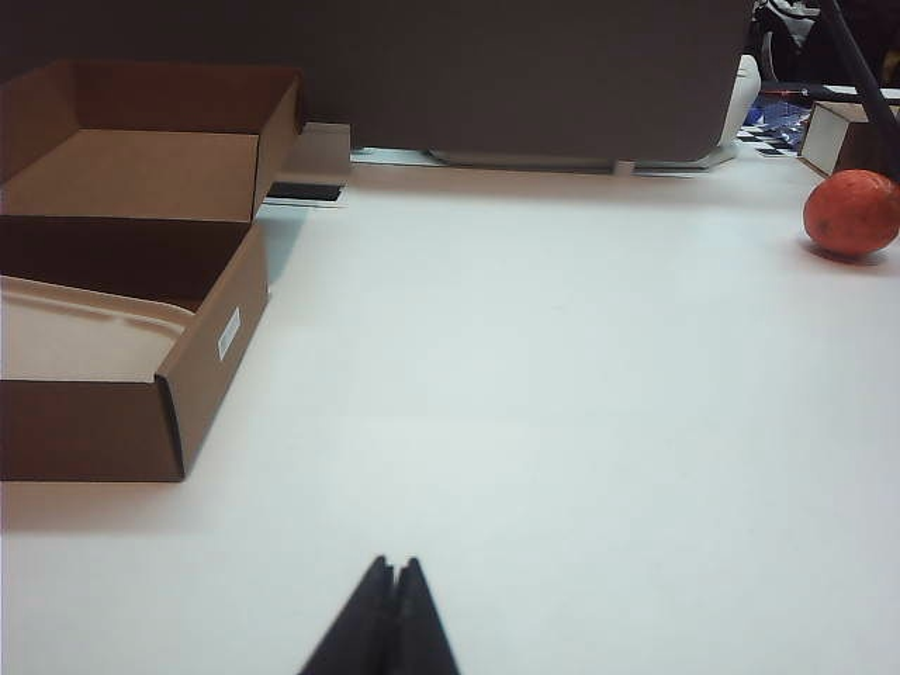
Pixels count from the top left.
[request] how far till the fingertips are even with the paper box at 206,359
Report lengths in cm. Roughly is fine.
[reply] 21 cm
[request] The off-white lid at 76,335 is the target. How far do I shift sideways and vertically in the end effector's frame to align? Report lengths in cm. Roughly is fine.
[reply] 22 cm to the left, then 11 cm down
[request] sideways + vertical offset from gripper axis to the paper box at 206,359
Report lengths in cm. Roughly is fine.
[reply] 13 cm to the left, then 10 cm down
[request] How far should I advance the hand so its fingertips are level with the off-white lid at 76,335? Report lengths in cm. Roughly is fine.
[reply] 25 cm
